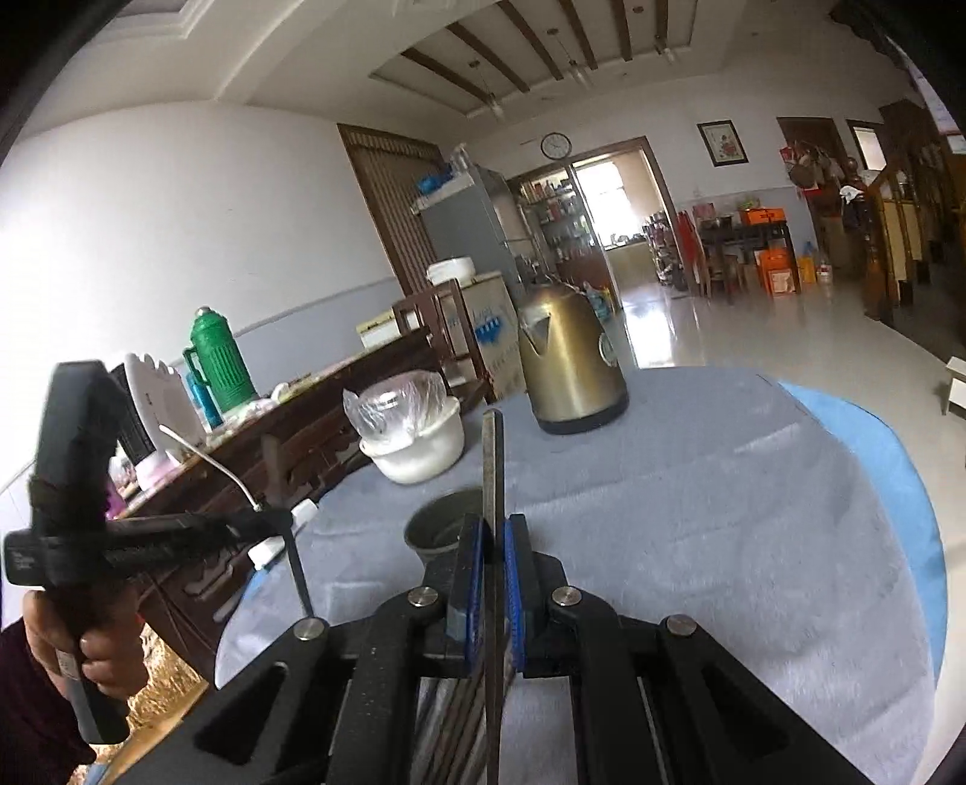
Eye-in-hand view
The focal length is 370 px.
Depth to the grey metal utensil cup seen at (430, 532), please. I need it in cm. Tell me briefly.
I'd say 29.8 centimetres.
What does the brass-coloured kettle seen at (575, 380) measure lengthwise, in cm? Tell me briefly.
Around 22.0 centimetres long.
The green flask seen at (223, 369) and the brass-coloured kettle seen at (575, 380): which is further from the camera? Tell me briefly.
the green flask
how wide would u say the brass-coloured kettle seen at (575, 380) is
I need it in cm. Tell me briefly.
About 13.7 centimetres across.
